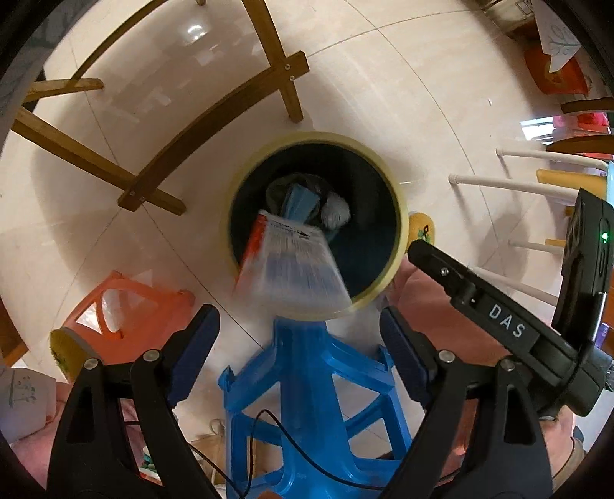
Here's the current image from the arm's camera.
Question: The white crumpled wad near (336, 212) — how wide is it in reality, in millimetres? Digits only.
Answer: 61

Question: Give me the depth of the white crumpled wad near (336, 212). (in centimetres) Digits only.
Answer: 48.2

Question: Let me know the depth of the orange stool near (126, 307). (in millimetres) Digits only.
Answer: 589

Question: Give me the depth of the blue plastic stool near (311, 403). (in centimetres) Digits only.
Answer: 31.9

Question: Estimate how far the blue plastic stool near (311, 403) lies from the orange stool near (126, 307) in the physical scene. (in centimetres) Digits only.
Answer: 64.1

